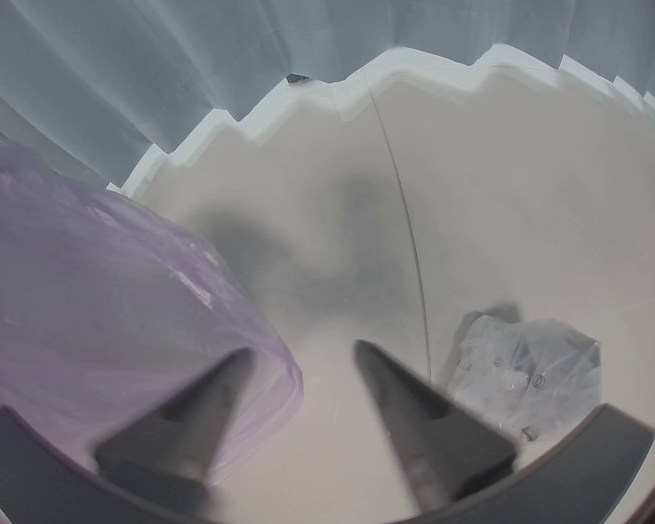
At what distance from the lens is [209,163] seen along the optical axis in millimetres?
321

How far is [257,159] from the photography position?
29.4 cm

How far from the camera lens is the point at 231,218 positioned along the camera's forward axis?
0.887ft

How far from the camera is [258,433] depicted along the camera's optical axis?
18.0 centimetres

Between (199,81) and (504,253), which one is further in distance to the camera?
(199,81)

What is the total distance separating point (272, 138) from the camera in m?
0.303

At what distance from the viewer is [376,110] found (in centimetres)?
27.2

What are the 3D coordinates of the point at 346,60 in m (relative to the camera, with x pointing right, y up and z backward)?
(0.034, 0.286, -0.233)

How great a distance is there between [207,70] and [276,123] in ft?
0.462

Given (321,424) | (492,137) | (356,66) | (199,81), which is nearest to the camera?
(321,424)

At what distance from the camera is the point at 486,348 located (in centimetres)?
13.7

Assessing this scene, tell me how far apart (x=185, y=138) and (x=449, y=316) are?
530 mm

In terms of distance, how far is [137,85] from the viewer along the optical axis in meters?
0.212

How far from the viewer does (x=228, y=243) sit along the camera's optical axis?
10.23 inches

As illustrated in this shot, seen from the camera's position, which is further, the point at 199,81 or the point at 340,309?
the point at 199,81

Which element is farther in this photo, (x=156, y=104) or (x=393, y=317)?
(x=156, y=104)

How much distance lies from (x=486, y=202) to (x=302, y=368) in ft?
0.816

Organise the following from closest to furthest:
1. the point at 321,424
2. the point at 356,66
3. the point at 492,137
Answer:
the point at 321,424 → the point at 492,137 → the point at 356,66

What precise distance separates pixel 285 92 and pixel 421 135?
0.931ft

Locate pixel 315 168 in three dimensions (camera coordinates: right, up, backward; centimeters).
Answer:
(-1.4, 12.0, -26.2)

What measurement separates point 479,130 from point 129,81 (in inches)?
21.73

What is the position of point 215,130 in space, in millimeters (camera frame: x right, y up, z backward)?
(-224, 264, -352)

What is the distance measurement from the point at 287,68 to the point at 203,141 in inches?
8.50
